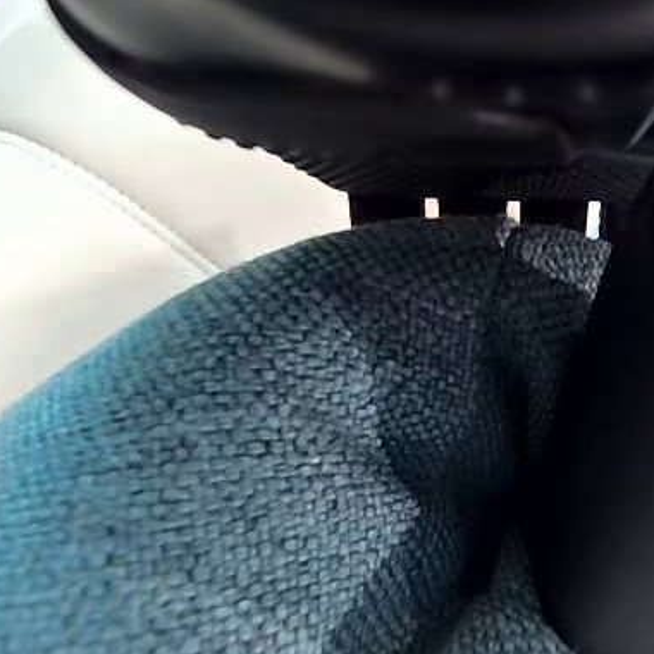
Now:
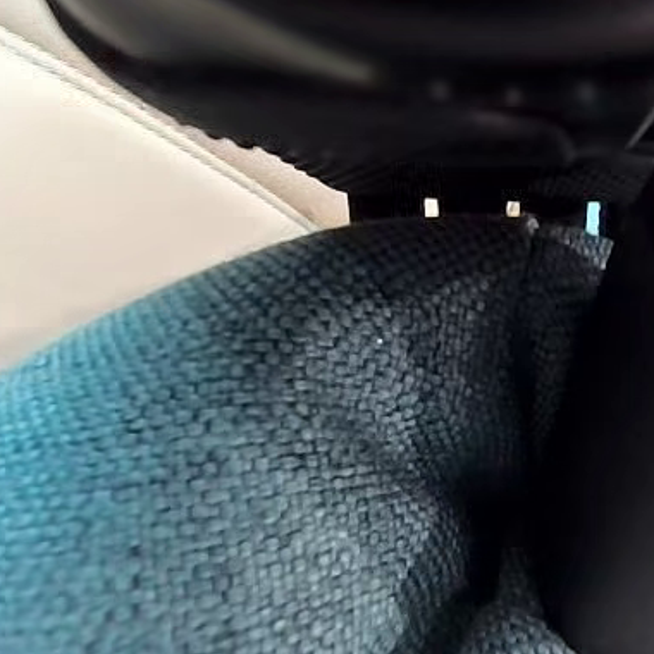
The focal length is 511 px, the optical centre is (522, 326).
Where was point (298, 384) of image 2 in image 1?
moved
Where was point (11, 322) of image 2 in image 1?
[258, 207]
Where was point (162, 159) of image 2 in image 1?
hidden
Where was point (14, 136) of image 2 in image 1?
hidden
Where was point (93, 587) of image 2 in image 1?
moved
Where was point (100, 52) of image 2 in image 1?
on the gripper
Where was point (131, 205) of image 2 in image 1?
hidden
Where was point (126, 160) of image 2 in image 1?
hidden
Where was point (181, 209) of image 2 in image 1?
hidden
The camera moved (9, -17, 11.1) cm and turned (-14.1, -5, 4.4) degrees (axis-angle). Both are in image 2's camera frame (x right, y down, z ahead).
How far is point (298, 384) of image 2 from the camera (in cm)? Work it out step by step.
Match in image 1: it moved, so can't triangulate
Estimated depth ≈ 5.3 cm
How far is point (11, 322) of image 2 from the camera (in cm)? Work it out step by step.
Match in image 1: (258, 207)
Lens distortion: small
Without the rotation = (258, 207) rotated by (14.1, 5, -4.4) degrees = (279, 93)
Shift in x = 279 - 11 = 268 px
Pixels from centre = 279 - 522 = -243 px
Depth = (focal length × move right - pixels from centre × move ahead) / shift = (511 × 9 - (-243) × 11.1) / 268 = (4599 - (-2697.3)) / 268 = 7296.3 / 268 = 27.2 cm
